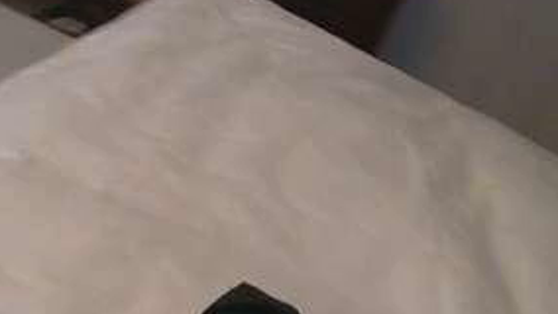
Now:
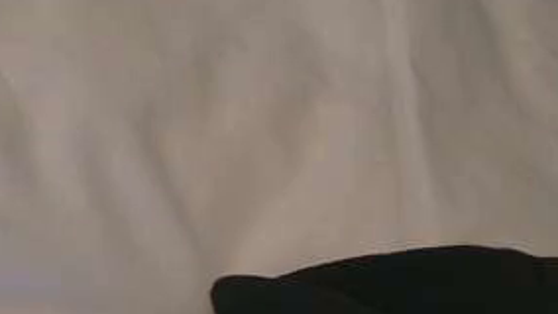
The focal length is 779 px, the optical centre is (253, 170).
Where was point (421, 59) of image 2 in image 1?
out of view
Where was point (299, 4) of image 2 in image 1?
[386, 285]
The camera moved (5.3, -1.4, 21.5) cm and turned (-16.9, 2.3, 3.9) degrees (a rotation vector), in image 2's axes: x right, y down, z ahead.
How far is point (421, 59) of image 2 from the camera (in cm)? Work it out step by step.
Same point in image 1: out of view, so can't triangulate
Estimated depth ≈ 37.2 cm
